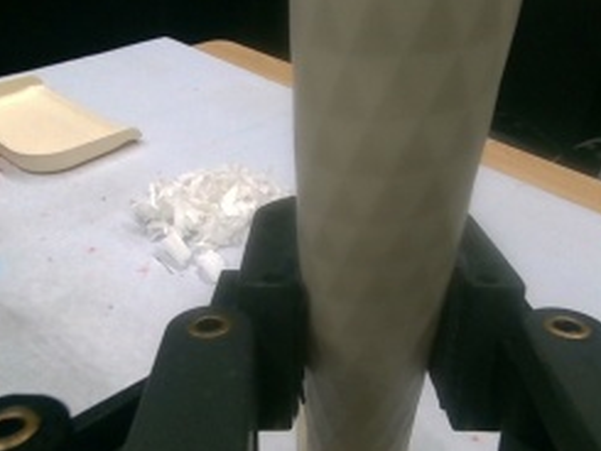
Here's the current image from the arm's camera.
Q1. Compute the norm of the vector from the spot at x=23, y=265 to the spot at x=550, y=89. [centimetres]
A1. 179.0 cm

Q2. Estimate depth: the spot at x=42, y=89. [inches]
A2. 22.0 in

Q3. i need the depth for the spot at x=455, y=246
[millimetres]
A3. 74 mm

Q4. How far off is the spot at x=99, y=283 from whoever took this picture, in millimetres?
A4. 341 mm

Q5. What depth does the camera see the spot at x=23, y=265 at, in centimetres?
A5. 35.0 cm

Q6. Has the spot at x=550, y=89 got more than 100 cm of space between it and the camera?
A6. yes

